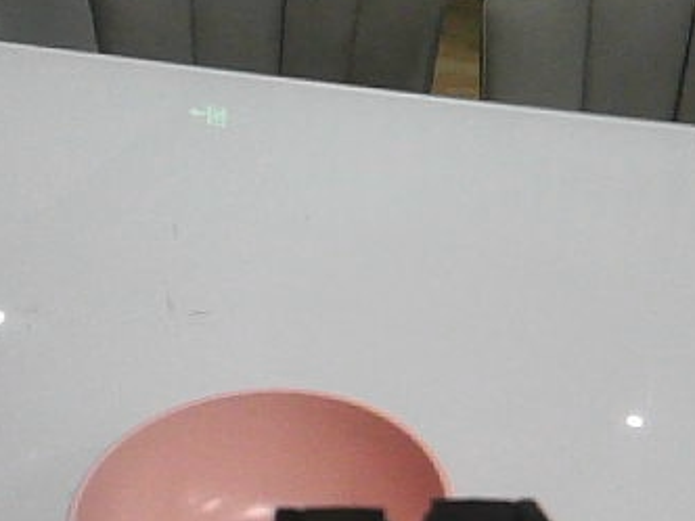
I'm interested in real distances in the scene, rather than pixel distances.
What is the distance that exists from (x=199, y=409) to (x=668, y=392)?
0.806 feet

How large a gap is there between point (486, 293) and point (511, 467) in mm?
153

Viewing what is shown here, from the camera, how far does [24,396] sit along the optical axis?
0.514m

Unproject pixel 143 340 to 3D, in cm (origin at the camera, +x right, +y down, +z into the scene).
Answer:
(-11.0, 4.3, 56.0)

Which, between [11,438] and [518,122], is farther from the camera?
[518,122]

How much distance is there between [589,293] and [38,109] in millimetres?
483

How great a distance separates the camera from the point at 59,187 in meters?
0.723

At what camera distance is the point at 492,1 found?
1147 mm

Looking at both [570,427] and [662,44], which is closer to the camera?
[570,427]

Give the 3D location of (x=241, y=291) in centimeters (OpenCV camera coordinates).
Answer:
(-6.2, 1.8, 60.4)

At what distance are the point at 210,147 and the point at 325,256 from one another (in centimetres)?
18.7

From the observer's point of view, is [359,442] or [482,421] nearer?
[359,442]

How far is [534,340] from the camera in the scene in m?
0.560

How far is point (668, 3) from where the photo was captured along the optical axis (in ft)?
3.873

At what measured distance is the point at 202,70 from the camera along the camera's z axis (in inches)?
36.50

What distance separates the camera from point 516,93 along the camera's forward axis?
1180mm

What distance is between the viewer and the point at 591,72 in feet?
3.960

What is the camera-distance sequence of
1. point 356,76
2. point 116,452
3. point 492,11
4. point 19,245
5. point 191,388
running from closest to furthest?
point 116,452
point 191,388
point 19,245
point 492,11
point 356,76

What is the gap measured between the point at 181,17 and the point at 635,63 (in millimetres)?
569

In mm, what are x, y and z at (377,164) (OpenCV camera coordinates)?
(22, -70, 757)

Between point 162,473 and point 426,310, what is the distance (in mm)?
222

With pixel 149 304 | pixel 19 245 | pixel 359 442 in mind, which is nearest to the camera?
pixel 359 442

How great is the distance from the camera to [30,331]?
1.853 ft
